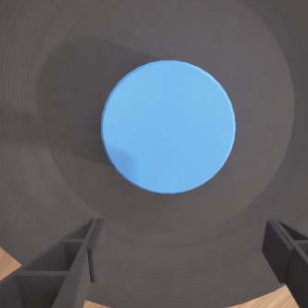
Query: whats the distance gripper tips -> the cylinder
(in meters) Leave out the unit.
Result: 0.049
